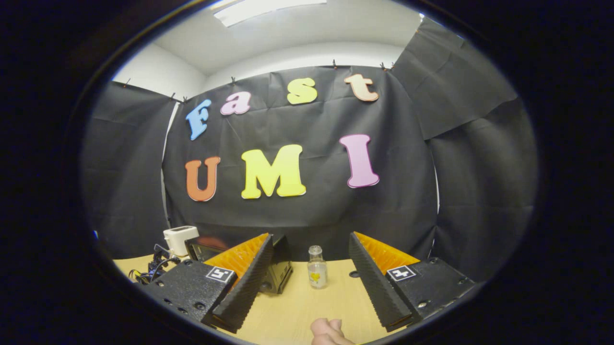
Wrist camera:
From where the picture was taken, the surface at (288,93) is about 86.2 centimeters away.
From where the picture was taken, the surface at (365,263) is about 9.5 centimeters away.
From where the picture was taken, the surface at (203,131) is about 87.0 centimeters away.
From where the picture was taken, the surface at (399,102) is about 75.4 centimeters away.
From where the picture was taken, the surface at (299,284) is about 42.7 centimeters away.
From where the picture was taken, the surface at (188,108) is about 92.0 centimeters away.
